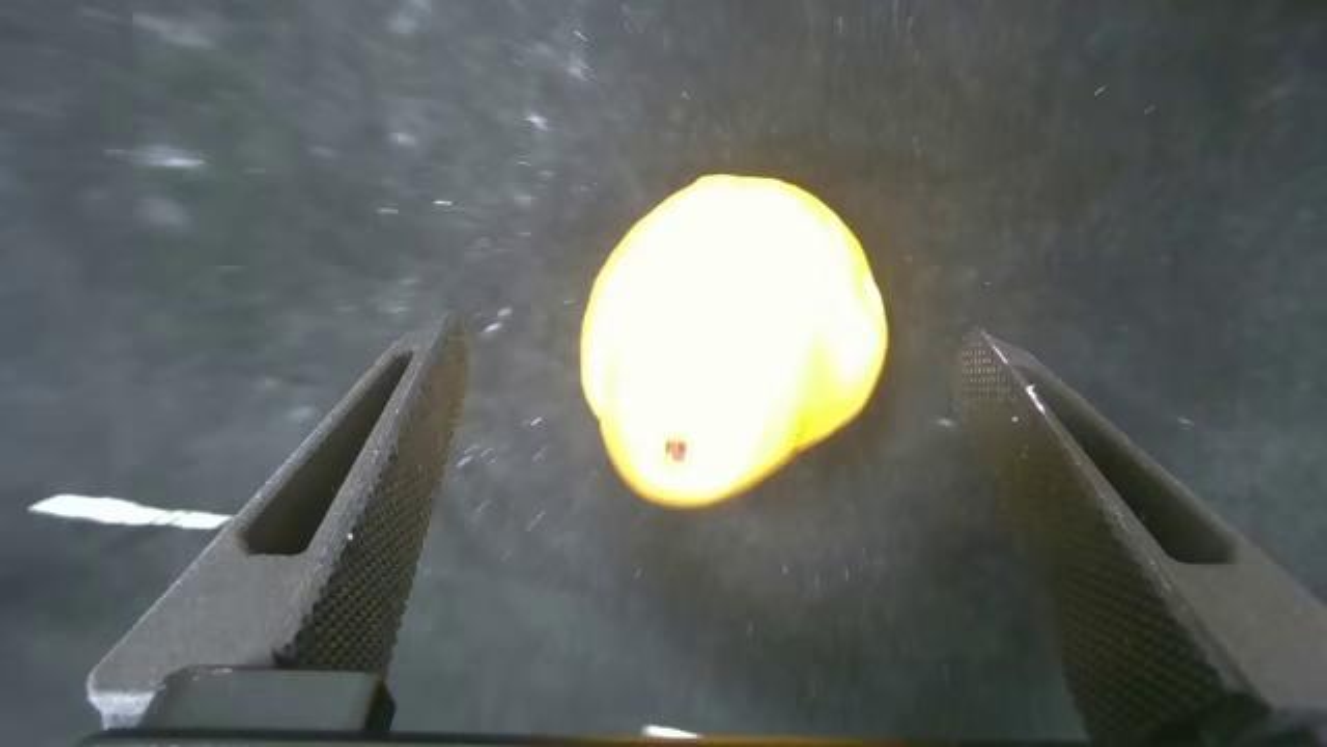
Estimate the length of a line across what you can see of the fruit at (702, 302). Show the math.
Real size ≈ 5.9 cm
Edge pixels: (644, 216), (800, 448)
Apparent size = √((800 - 644)² + (448 - 216)²) = 280 px
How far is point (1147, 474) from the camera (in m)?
0.091
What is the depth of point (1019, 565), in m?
0.197
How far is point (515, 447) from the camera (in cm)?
20.4
